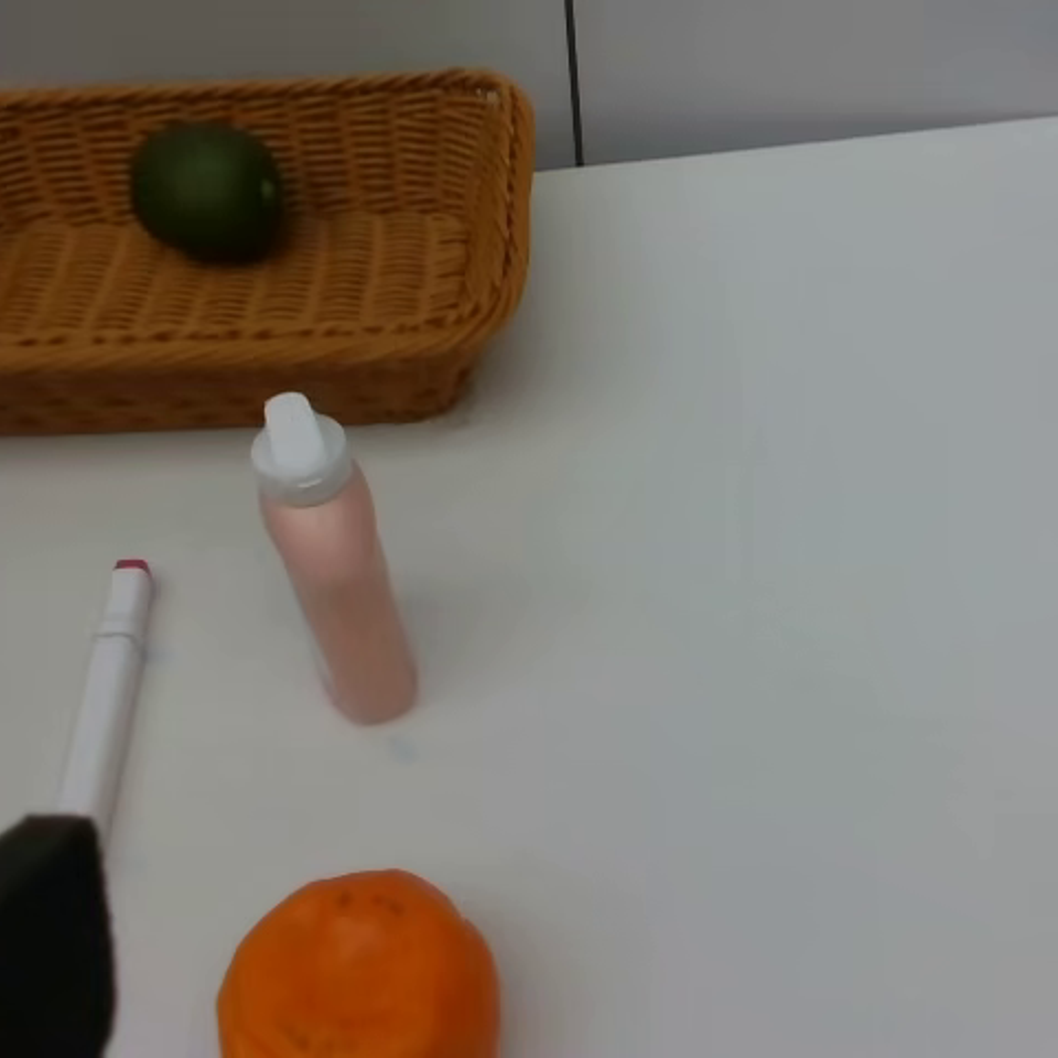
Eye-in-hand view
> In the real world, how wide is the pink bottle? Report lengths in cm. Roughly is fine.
approximately 3 centimetres
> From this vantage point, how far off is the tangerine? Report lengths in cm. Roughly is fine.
approximately 34 centimetres
